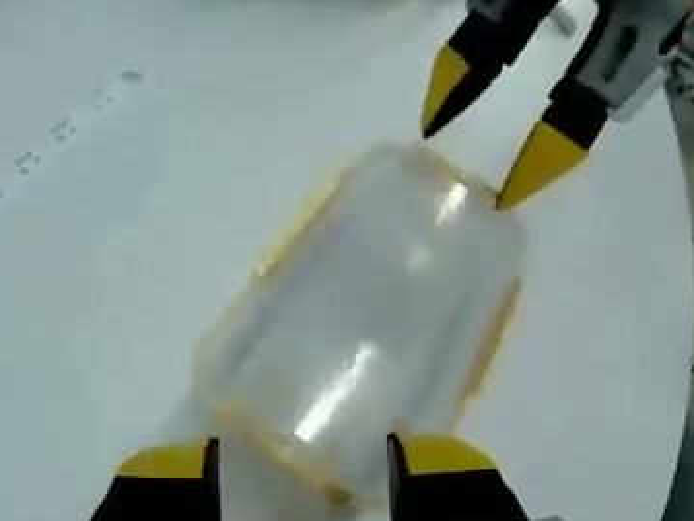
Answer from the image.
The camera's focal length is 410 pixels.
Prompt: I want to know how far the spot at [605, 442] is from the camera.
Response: approx. 24.0 centimetres

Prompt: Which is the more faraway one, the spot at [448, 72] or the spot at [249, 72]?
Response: the spot at [249, 72]

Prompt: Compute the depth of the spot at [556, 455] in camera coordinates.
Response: approx. 23.0 centimetres

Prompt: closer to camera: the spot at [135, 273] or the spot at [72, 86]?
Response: the spot at [135, 273]

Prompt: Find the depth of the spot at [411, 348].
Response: approx. 24.9 centimetres

